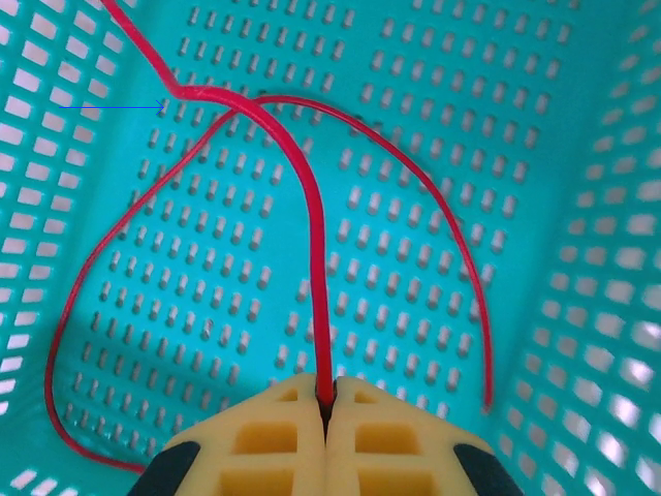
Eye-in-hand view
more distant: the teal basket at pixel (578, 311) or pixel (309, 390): the teal basket at pixel (578, 311)
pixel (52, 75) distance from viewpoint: 15.7 centimetres
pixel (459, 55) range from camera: 17.2 centimetres
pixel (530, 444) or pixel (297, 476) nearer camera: pixel (297, 476)
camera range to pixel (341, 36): 17.9 centimetres
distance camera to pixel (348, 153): 17.9 centimetres
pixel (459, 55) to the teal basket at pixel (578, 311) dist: 11.3 centimetres
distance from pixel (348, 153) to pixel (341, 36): 5.2 centimetres
